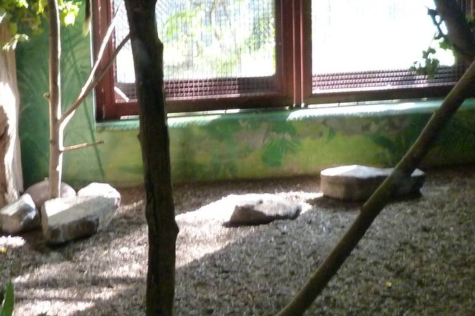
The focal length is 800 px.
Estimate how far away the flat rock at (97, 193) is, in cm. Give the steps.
Opposite edges: (78, 191), (121, 205)
True size ≈ 23.3 cm
Size in pixels = √((121 − 78)² + (205 − 191)²) = 45 px
Distance = focal length × true size / size in pixels = 800 × 23.3 / 45 = 414.2 cm
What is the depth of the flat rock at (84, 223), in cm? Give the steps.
Opposite edges: (41, 217), (117, 209)
True size ≈ 37.2 cm
Size in pixels = √((117 − 41)² + (217 − 209)²) = 76 px
Distance = focal length × true size / size in pixels = 800 × 37.2 / 76 = 391.6 cm
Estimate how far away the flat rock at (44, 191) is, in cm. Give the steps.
Opposite edges: (32, 199), (71, 186)
True size ≈ 21.8 cm
Size in pixels = √((71 − 32)² + (199 − 186)²) = 41 px
Distance = focal length × true size / size in pixels = 800 × 21.8 / 41 = 425.4 cm
